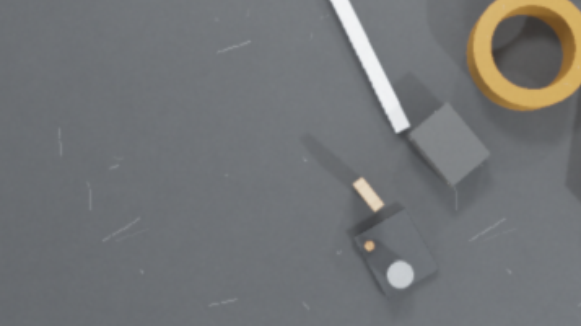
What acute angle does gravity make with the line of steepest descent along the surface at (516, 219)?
approximately 90 deg

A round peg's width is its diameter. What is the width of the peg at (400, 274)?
approximately 2.3 cm

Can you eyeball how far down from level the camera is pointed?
approximately 86 deg

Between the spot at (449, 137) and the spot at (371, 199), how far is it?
approximately 9.0 cm

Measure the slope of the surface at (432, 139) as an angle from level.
approximately 0 deg

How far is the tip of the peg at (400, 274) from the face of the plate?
approximately 2.7 cm

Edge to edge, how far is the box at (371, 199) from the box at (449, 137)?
approximately 5.7 cm

